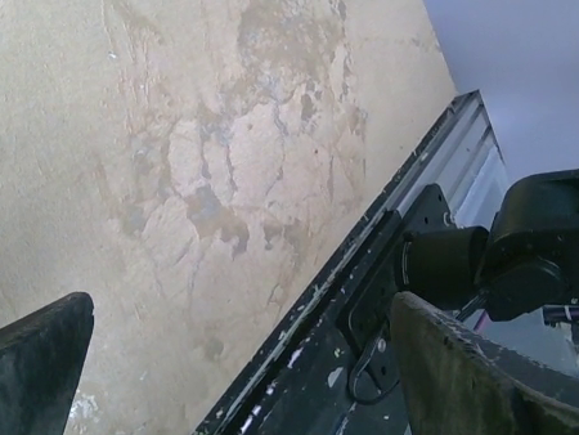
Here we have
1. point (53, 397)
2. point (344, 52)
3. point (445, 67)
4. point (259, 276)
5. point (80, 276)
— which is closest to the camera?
point (53, 397)

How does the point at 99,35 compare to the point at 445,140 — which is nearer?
the point at 99,35

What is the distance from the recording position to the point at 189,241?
0.865 feet

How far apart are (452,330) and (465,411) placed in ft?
0.065

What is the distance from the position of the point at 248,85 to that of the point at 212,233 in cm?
10.2

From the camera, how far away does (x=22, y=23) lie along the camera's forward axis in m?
0.213

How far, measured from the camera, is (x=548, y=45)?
54.6cm

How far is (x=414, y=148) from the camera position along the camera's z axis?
47.8 centimetres

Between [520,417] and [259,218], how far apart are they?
238 mm

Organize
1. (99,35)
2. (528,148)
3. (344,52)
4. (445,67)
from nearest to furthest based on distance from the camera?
(99,35) < (344,52) < (445,67) < (528,148)

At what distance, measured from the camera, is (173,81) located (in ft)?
0.890

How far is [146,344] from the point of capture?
23.5 cm

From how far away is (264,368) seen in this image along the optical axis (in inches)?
11.40

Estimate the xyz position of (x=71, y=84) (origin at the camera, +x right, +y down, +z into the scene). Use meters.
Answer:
(-0.101, -0.061, 0.226)

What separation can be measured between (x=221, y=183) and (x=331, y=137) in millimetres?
122

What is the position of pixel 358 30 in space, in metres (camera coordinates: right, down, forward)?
(0.059, -0.161, 0.432)

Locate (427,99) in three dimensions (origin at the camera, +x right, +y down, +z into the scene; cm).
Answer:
(14.1, -12.0, 51.8)

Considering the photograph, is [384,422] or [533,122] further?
[533,122]

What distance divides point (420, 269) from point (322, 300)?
0.087 m

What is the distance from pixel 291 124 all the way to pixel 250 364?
0.527 ft

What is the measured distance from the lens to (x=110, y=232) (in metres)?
0.230

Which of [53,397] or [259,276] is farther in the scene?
[259,276]

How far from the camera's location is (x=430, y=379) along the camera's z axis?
0.377 ft
